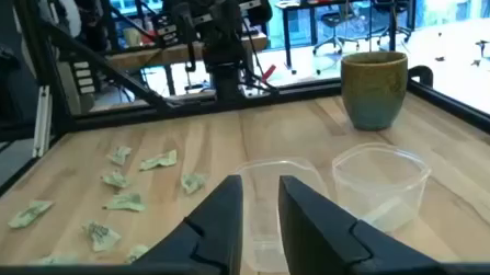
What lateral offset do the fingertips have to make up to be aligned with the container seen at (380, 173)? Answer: Right: 17.2 centimetres
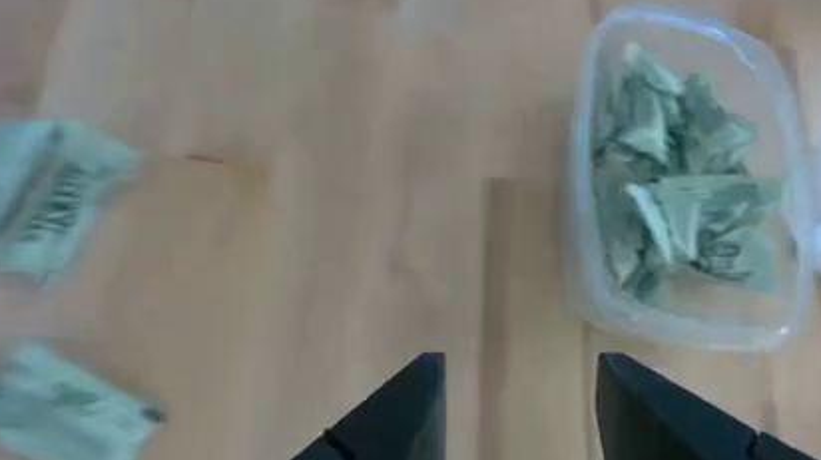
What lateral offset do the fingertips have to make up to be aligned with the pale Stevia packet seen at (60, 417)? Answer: Left: 14.2 centimetres
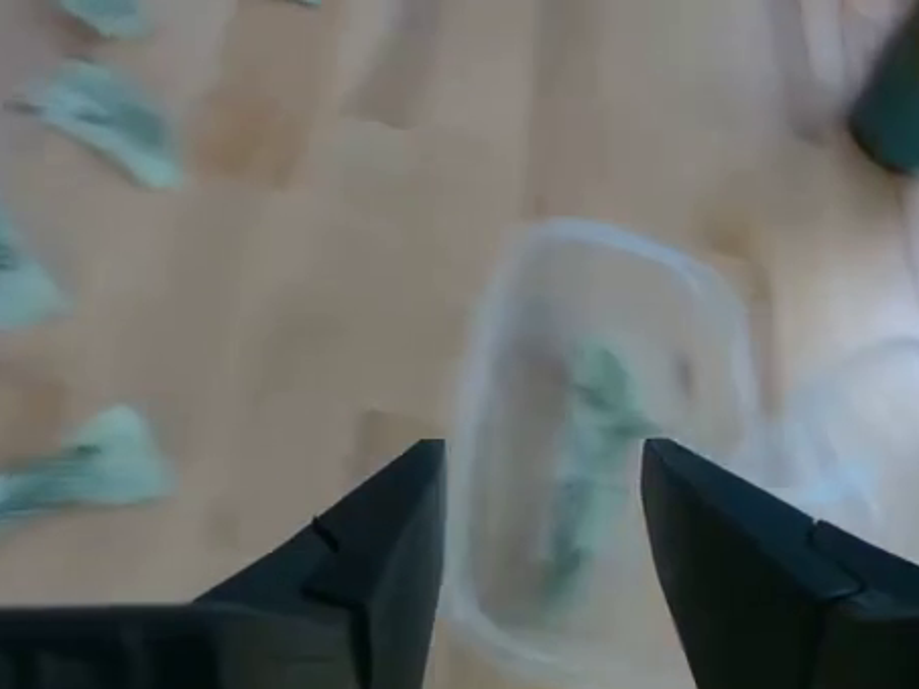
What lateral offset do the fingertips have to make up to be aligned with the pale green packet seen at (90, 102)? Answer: Left: 16.0 centimetres
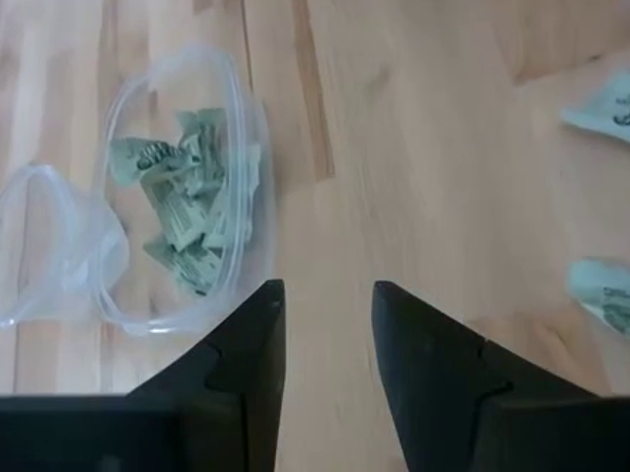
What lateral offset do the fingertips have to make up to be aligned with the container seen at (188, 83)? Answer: Left: 7.8 centimetres
